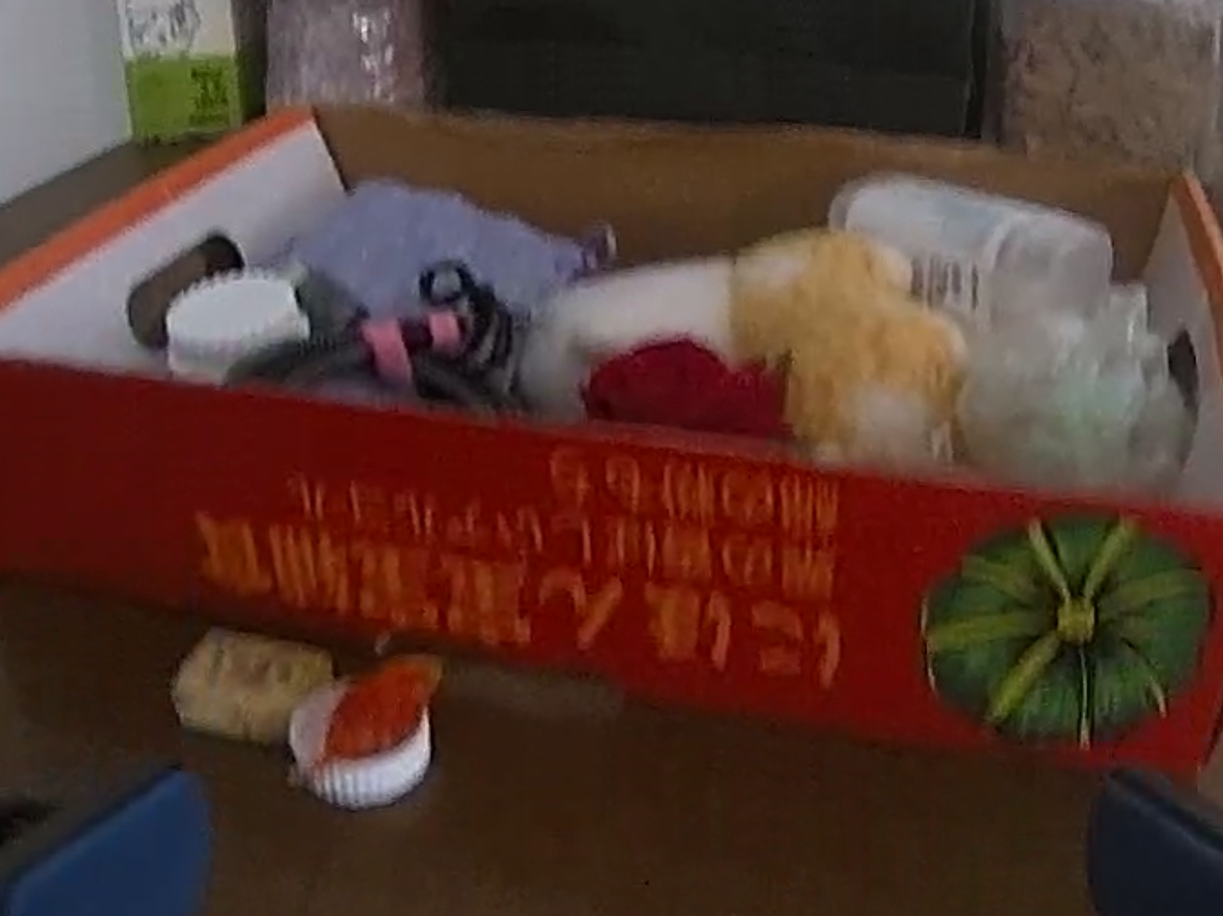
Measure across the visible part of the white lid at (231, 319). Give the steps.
Physical span ≈ 3.9 cm
Endpoints: (167, 349), (293, 292)
Apparent span = √((293 − 167)² + (349 − 292)²) = 138 px
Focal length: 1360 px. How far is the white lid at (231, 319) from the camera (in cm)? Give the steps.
Distance = focal length × physical span / apparent span = 1360 × 3.9 / 138 = 38.4 cm
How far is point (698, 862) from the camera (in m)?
0.26
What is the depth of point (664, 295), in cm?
38.4
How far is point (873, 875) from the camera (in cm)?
25.6
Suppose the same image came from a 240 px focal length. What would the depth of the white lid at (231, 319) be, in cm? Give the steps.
Distance = focal length × physical span / apparent span = 240 × 3.9 / 138 = 6.8 cm
